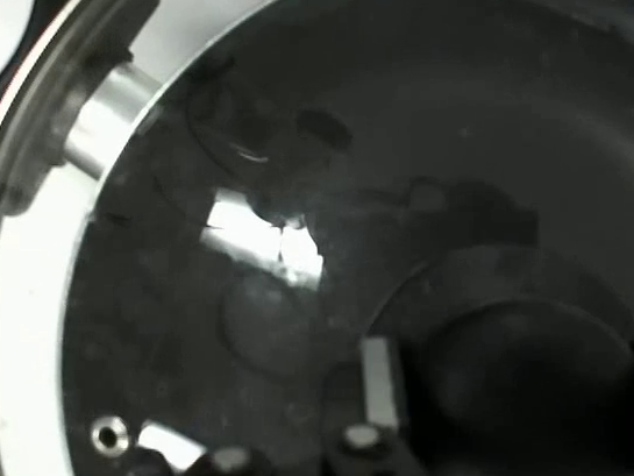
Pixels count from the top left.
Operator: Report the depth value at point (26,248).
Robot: 22.1 cm.
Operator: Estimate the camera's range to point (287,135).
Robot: 21.4 cm.
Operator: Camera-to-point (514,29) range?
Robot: 20.9 cm.
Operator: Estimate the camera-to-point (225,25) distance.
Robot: 22.1 cm.
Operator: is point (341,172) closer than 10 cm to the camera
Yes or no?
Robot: No.
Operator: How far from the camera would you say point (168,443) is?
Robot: 21.2 cm.
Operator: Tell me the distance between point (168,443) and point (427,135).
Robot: 10.0 cm.
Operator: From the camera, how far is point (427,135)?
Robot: 21.1 cm.
